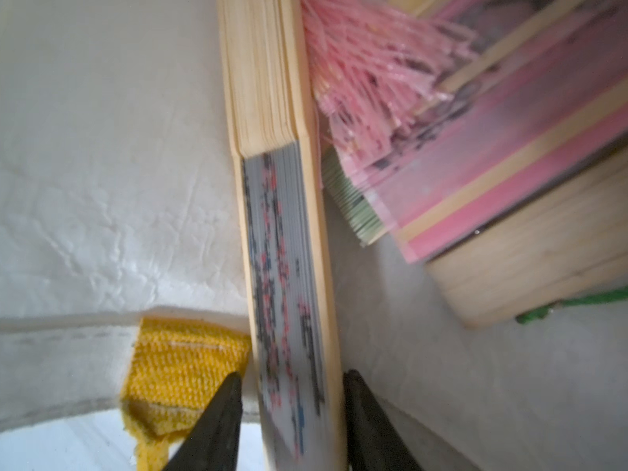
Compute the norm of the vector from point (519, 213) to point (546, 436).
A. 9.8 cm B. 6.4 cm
B
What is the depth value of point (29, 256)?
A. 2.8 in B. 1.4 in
A
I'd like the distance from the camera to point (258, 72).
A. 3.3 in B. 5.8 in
A
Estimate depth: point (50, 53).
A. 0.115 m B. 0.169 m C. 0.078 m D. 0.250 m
C
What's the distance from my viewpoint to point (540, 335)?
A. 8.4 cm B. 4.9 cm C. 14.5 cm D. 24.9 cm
A
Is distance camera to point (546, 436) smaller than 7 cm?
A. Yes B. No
B
